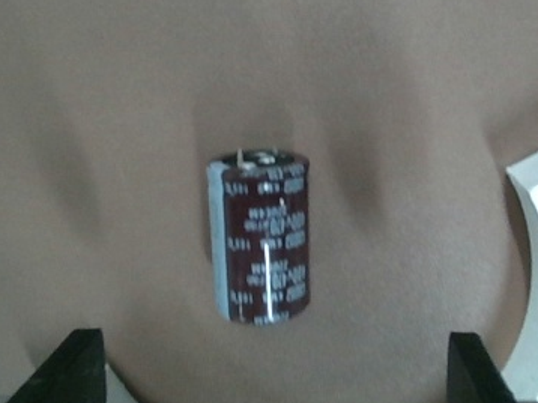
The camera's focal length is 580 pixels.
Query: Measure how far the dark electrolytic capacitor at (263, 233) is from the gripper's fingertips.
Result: Estimated at 3.7 centimetres.
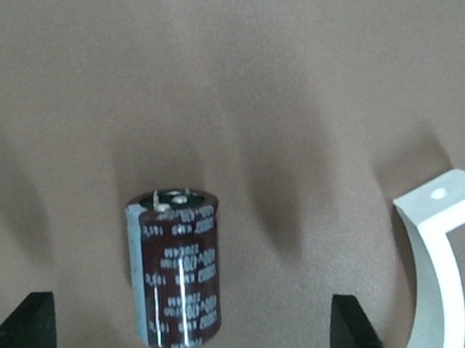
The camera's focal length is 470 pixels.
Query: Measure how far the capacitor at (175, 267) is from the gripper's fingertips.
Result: Estimated at 3.1 centimetres.
